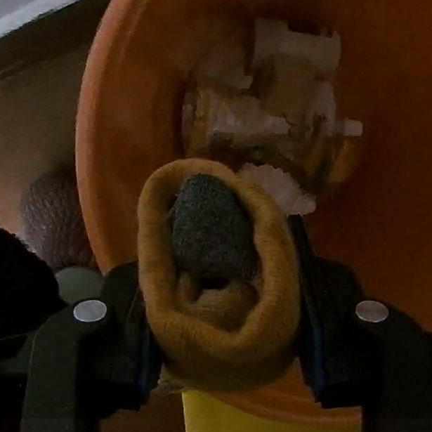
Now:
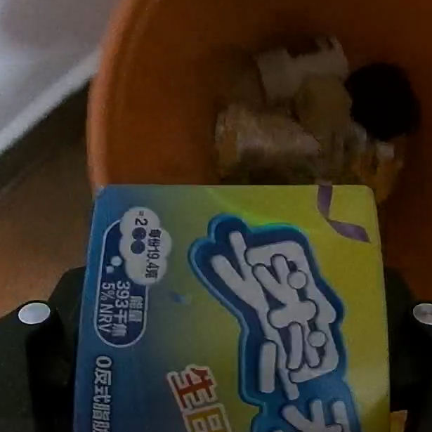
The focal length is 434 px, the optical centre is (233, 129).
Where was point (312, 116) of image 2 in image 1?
[285, 96]
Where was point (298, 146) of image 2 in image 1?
[268, 128]
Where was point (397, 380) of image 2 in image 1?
on the gripper
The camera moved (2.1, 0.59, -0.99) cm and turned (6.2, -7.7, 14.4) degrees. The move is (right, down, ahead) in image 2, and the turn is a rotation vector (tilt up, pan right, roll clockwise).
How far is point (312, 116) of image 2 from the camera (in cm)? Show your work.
Same point in image 1: (285, 96)
Lens distortion: small
Corrected for the turn = (285, 96) rotated by (-6.2, 7.7, -14.4) degrees = (340, 123)
Disparity in x = 340 - 312 = 28 px
Pixels from centre = 340 - 233 = 107 px
Depth = (focal length * move right - pixels from centre * move ahead) / disparity = (434 * 2.1 - 107 * (-0.99)) / 28 = (911.4 - (-105.93)) / 28 = 1017.33 / 28 = 36.3 cm
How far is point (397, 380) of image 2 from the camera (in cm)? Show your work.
Same point in image 1: it moves with the camera, so can't triangulate
Estimated depth: about 6.3 cm
